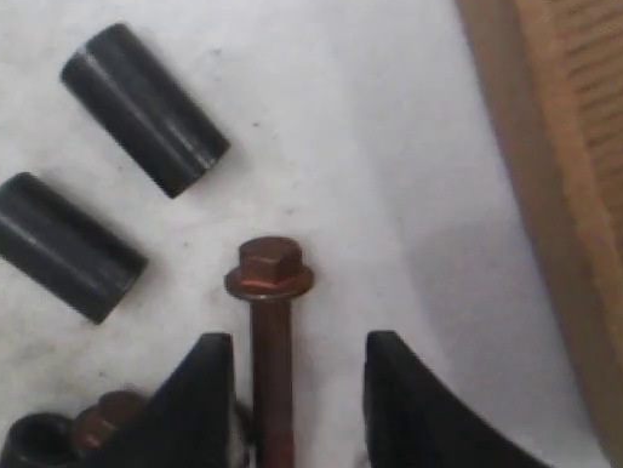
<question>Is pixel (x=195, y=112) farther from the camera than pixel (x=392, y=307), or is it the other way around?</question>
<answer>Pixel (x=392, y=307).</answer>
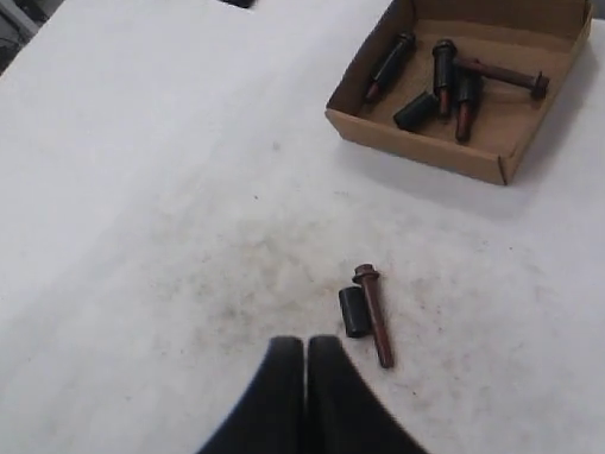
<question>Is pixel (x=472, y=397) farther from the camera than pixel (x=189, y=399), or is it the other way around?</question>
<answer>Pixel (x=189, y=399).</answer>
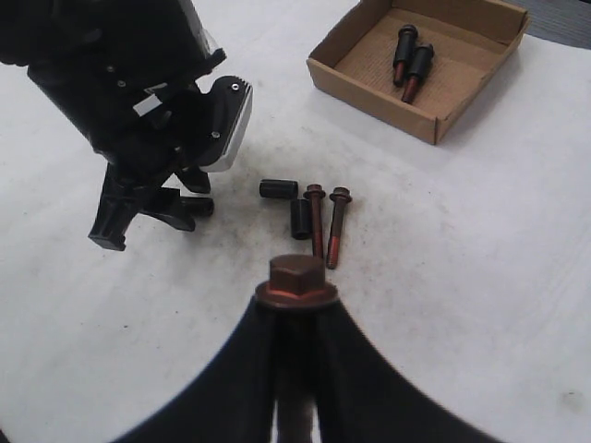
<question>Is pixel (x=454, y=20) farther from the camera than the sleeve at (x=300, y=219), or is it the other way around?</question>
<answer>Pixel (x=454, y=20).</answer>
